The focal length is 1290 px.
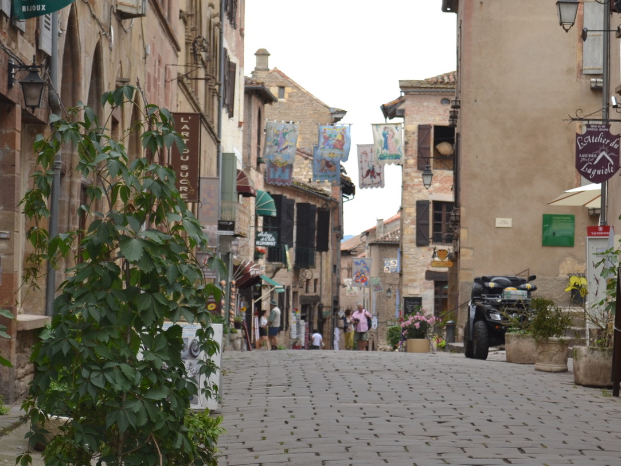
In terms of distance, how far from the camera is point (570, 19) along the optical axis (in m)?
19.8

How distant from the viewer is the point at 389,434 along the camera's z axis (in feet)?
31.3

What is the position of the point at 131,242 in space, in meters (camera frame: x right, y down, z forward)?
(-0.66, 0.03, 4.73)

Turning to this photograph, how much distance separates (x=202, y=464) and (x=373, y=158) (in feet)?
157

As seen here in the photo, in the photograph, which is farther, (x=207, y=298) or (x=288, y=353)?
(x=288, y=353)

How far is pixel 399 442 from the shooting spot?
9.11 meters

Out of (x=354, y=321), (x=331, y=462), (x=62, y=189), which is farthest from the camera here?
(x=354, y=321)

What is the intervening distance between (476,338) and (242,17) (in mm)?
23992

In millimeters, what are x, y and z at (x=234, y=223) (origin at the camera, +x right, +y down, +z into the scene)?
(-1866, -232, 31610)

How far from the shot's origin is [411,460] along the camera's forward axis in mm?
8285

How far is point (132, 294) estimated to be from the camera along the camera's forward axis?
15.7 ft

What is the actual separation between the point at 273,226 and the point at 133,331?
159ft

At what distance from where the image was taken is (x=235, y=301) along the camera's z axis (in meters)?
38.3

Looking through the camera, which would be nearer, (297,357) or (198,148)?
(297,357)

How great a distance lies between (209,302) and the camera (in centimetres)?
512

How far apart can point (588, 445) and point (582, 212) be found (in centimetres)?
2262

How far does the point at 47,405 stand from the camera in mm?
4703

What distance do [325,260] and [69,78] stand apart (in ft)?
173

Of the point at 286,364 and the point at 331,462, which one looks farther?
the point at 286,364

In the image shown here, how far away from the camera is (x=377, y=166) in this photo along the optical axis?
172 feet

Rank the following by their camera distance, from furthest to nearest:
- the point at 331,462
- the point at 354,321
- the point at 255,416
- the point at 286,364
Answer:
the point at 354,321
the point at 286,364
the point at 255,416
the point at 331,462

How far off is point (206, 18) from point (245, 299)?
17.6 metres

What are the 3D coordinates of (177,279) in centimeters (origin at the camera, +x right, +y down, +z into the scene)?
(-50, 18, 485)
